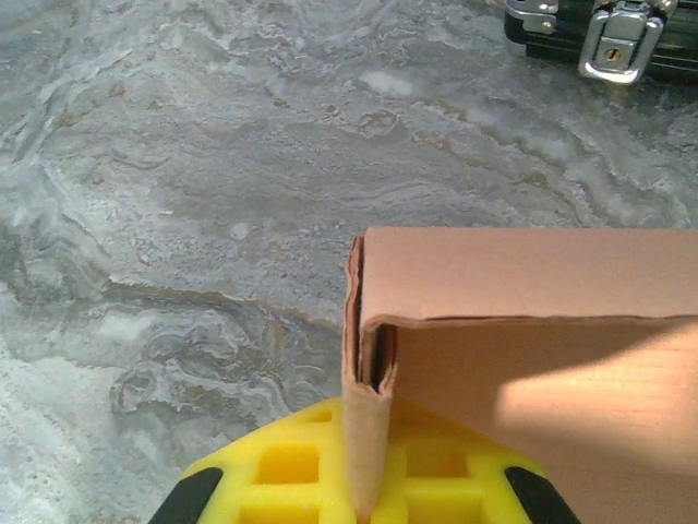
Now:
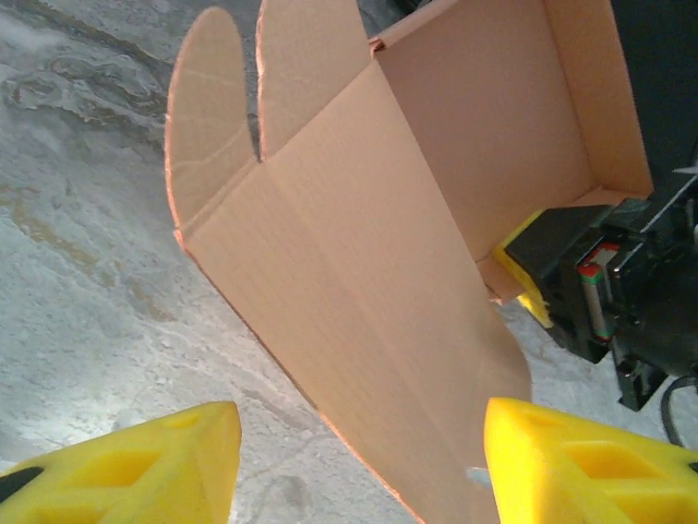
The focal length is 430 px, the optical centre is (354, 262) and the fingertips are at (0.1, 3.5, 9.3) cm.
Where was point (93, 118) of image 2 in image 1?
[184, 404]
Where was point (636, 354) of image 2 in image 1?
out of view
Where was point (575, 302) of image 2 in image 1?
out of view
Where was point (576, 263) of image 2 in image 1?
out of view
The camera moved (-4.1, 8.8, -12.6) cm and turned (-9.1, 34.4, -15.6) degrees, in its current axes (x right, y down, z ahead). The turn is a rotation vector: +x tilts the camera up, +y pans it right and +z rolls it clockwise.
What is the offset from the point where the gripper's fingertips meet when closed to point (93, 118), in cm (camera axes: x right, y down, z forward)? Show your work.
Match in image 1: (184, 404)
Lens distortion: small
Without the rotation = (184, 404) rotated by (9.1, -34.4, 15.6) degrees = (-314, 267)
Shift in x = -314 − 93 = -407 px
Pixels from centre = -314 − 354 = -668 px
Depth = (focal length × move right − pixels from centre × move ahead) / shift = (430 × (-4.1) − (-668) × (-12.6)) / (-407) = (-1763 − 8416.8) / (-407) = -10179.8 / (-407) = 25.0 cm
Right of the camera ≈ -15.4 cm
Down from the camera ≈ -8.5 cm
Offset = (right, down, depth) − fingertips = (-15.4, -8.5, 25.0) − (0.1, 3.5, 9.3) = (-15.5, -12.0, 15.7) cm
Would the fingertips close on that exact spot? no
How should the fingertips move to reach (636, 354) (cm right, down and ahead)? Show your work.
Match in image 1: out of view, so can't triangulate
Estimated depth ≈ 18.6 cm
Right of the camera ≈ 12.4 cm
Down from the camera ≈ 4.0 cm
Offset = (right, down, depth) − fingertips = (12.4, 4.0, 18.6) − (0.1, 3.5, 9.3) = (12.3, 0.5, 9.3) cm
Would the fingertips close on that exact spot? no
